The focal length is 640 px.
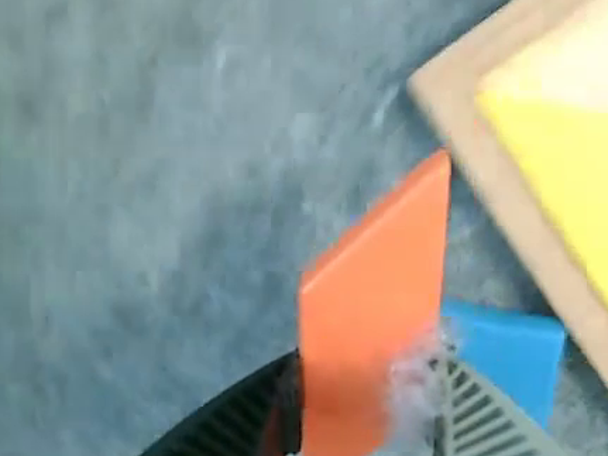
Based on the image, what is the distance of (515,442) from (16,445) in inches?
6.48

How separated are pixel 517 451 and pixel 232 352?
9.9 centimetres

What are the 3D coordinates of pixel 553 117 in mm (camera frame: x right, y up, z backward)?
(54, 24, -137)

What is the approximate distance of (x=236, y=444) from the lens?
0.331 feet

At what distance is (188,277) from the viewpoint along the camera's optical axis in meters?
0.174

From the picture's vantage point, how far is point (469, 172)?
0.473 ft

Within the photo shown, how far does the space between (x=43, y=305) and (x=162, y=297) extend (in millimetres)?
36

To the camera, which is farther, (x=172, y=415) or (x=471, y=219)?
(x=172, y=415)

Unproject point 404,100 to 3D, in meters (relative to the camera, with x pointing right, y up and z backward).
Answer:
(0.024, 0.030, -0.152)

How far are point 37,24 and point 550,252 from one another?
136 millimetres

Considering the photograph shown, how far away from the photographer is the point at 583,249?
141 millimetres

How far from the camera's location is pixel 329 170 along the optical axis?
159mm

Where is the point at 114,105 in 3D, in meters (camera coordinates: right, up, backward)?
(-0.047, 0.031, -0.166)

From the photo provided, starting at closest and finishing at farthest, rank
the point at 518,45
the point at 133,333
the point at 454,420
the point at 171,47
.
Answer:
1. the point at 454,420
2. the point at 518,45
3. the point at 171,47
4. the point at 133,333

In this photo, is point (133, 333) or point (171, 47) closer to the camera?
point (171, 47)

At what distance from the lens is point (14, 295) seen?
18.6 centimetres

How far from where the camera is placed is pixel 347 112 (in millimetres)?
155

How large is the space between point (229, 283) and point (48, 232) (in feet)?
0.169

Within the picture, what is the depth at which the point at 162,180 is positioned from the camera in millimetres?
168

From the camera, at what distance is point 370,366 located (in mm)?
133

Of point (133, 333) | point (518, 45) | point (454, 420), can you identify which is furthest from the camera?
point (133, 333)

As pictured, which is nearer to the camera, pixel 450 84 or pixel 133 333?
pixel 450 84

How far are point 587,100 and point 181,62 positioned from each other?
0.313ft
